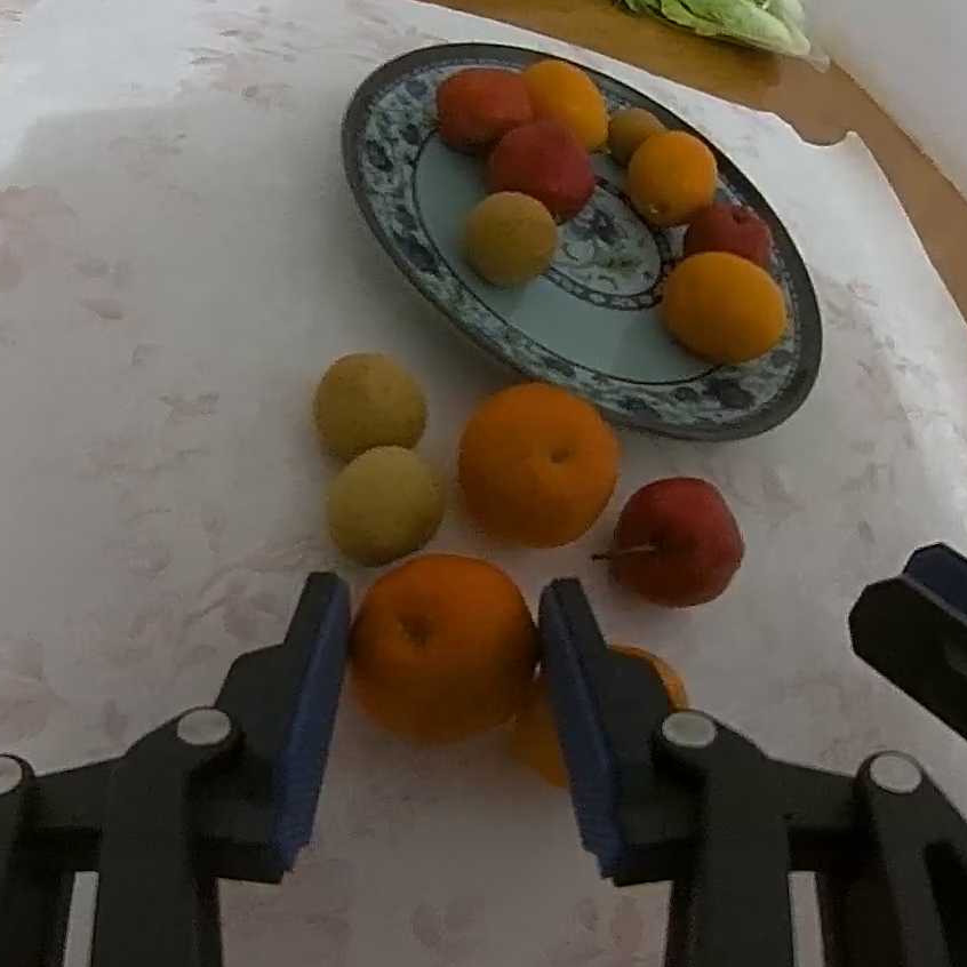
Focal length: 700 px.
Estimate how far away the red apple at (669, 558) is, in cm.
16.2
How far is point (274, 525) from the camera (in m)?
0.14
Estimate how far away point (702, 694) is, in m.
0.16
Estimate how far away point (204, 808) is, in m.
0.07
